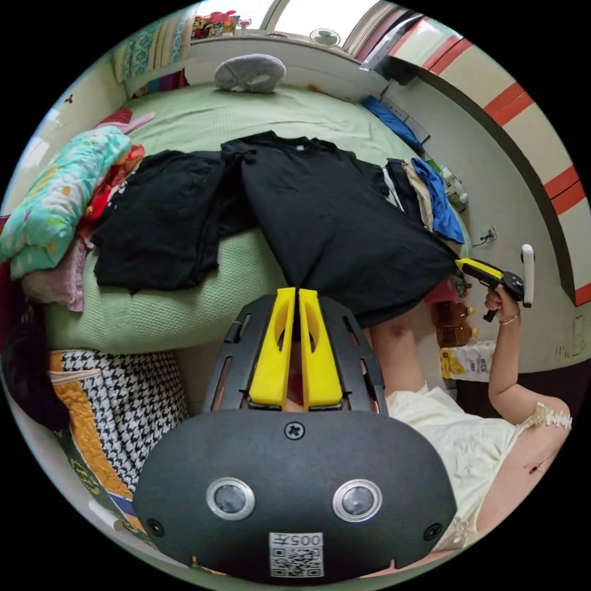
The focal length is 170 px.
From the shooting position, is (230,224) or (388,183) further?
(388,183)

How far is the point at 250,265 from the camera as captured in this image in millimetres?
311

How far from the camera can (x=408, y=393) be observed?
286mm

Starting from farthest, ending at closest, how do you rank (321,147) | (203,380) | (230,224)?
(203,380)
(321,147)
(230,224)

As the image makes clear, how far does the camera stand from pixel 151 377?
327 millimetres

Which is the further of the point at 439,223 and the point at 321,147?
the point at 321,147

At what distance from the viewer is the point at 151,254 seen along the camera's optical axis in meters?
0.236

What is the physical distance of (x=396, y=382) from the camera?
1.007 feet

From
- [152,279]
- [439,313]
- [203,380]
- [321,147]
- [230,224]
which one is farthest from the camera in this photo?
[439,313]

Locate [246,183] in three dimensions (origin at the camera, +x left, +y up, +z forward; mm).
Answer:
(100, 221, 276)

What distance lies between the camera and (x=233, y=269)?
299 millimetres

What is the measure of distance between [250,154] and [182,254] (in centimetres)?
28.9

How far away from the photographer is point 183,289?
0.260 m

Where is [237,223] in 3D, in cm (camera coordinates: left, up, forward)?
(11.9, 14.8, 30.3)

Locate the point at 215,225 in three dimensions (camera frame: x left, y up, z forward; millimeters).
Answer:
(155, 140, 283)

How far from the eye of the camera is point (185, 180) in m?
0.264

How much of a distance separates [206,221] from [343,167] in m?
0.432

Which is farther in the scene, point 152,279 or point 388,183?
point 388,183

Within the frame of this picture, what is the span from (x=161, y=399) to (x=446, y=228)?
91.1cm

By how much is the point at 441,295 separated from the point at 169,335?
133.2cm

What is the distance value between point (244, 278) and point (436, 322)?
1363 mm

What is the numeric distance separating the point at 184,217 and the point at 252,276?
17.6 cm

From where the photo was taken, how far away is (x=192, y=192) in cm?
26.3
